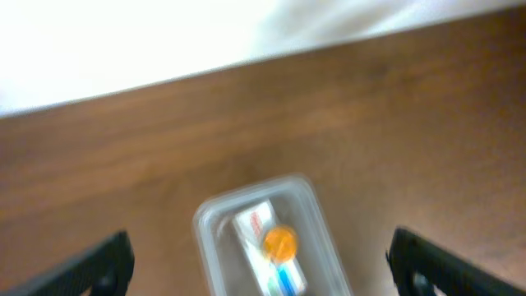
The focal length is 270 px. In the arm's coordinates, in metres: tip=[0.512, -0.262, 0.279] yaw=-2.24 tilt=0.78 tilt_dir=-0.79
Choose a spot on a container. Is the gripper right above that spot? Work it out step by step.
Container: at (288, 190)
Going straight down, the gripper lands at: (238, 238)
Error right in the image ~ 0.055 m
Error up in the image ~ 0.053 m
Image right, in the arm's axes = (cos(yaw), sin(yaw)) = (cos(-2.24), sin(-2.24)) = (-0.620, -0.784)
Image up, in the arm's axes = (-sin(yaw), cos(yaw)) = (0.784, -0.620)
Move = error right * image right + error up * image up = 0.055 * (-0.620, -0.784) + 0.053 * (0.784, -0.620) = (0.007, -0.076) m
Goal = tip + move = (0.512, -0.262) + (0.007, -0.076) = (0.519, -0.338) m
Distance to move = sqrt(0.007**2 + (-0.076)**2) = 0.076 m
Lined up (within 0.02 m)? 0.076 >= 0.02, so no
